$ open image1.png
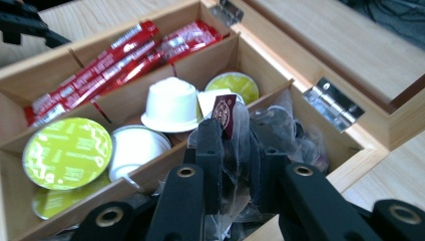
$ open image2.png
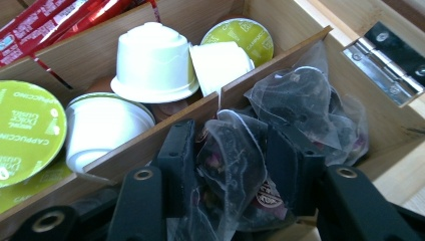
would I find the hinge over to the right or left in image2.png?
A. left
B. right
B.
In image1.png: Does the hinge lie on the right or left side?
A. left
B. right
B.
